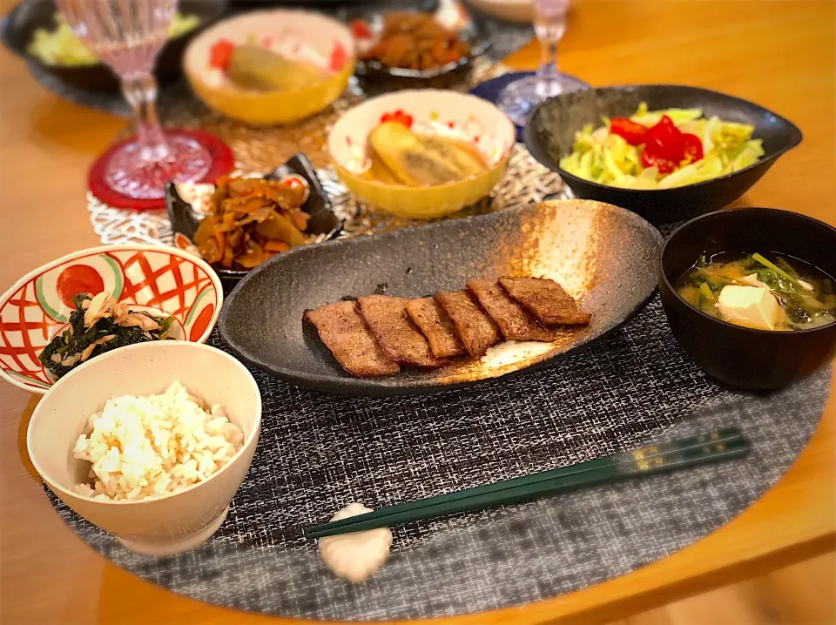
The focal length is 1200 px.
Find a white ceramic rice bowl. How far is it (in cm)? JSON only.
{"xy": [146, 379], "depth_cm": 62.9}
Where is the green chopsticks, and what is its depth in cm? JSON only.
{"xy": [552, 480], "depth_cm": 61.4}
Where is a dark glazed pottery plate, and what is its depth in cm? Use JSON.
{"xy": [446, 263], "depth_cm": 73.2}
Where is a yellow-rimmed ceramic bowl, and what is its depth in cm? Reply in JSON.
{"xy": [425, 121], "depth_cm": 85.1}
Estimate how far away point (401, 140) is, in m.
0.813
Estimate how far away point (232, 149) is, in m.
0.896
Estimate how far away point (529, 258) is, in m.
0.731
